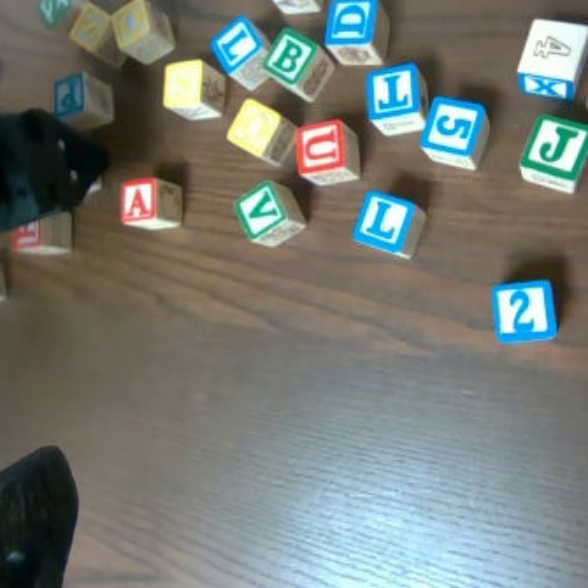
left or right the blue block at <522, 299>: Right.
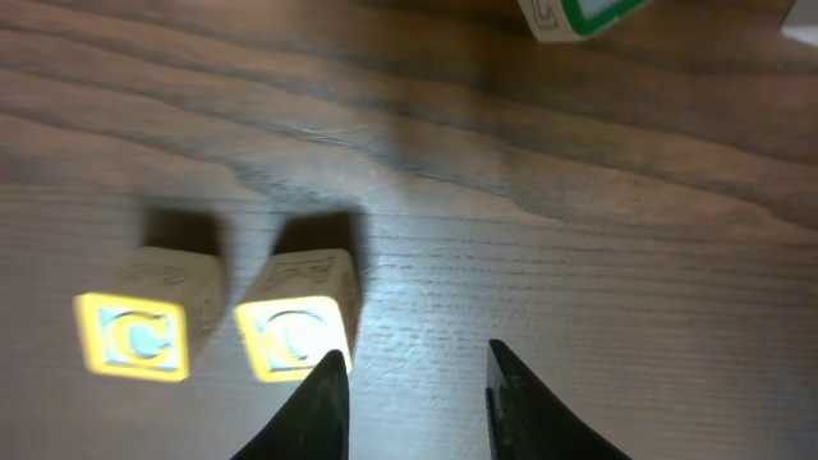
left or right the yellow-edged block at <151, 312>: Left.
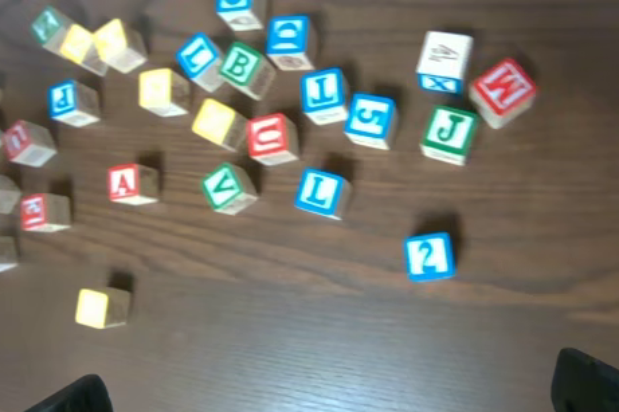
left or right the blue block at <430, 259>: Right.
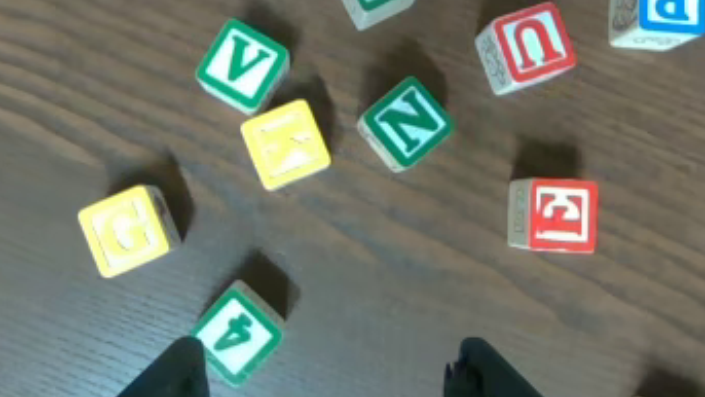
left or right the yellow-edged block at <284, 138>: Left.
